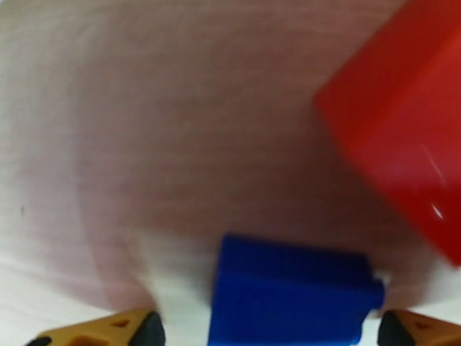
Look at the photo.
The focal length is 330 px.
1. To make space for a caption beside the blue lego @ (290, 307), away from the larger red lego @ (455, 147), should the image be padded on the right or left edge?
left
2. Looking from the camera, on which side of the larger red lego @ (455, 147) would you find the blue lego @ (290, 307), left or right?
left
